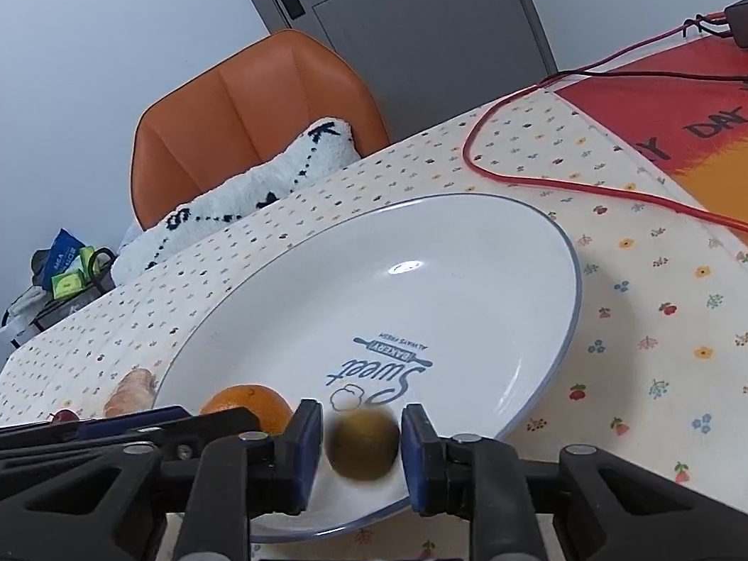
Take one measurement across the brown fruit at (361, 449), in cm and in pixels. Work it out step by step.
Physical size ≈ 1.8 cm
Edge pixels: (361, 408), (361, 480)
Apparent size = 480 - 408 = 72 px
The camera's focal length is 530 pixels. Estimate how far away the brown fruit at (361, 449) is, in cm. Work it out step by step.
Depth = focal length * physical size / apparent size = 530 * 1.8 / 72 = 13.2 cm
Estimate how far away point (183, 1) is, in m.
1.603
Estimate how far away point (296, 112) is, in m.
0.930
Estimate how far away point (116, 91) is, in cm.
174.6
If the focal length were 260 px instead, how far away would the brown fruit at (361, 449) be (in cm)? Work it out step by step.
Depth = focal length * physical size / apparent size = 260 * 1.8 / 72 = 6.5 cm
